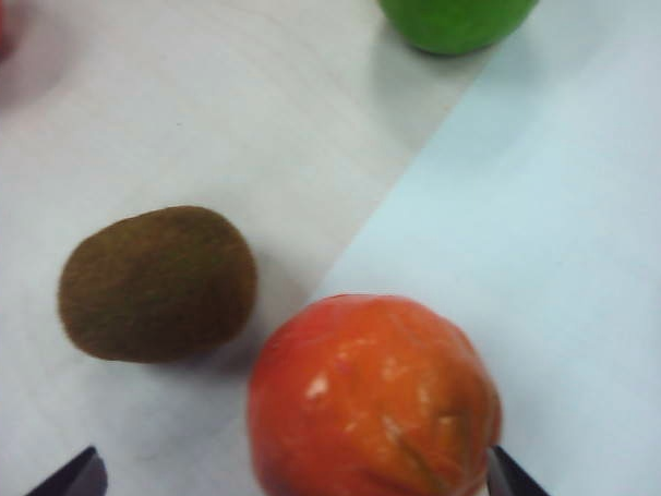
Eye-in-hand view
which object is farther from the fingertips, the kiwi or the orange seen at (373,413)? just the name please.
the kiwi
With respect to the apple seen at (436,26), is the kiwi on the right or the left as seen in the photo?
left
For moving the kiwi to the apple, state the direction in the image: up or down.
up
If a person carried the apple to the orange seen at (373,413), would they be moving it farther from the camera or closer to the camera?
closer
